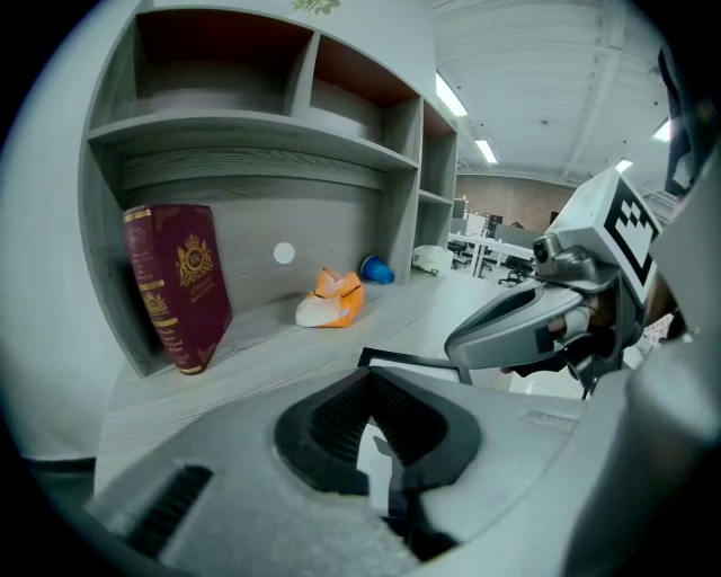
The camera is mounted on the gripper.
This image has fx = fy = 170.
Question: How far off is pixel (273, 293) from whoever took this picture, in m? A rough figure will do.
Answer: About 0.37 m.

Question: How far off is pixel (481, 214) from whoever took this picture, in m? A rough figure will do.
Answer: About 2.10 m.

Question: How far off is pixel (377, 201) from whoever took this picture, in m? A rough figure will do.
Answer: About 0.48 m.

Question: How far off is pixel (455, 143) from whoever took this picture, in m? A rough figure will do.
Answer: About 0.46 m.

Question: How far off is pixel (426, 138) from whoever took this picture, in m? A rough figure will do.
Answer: About 0.51 m.

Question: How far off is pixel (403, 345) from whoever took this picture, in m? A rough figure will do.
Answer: About 0.27 m.

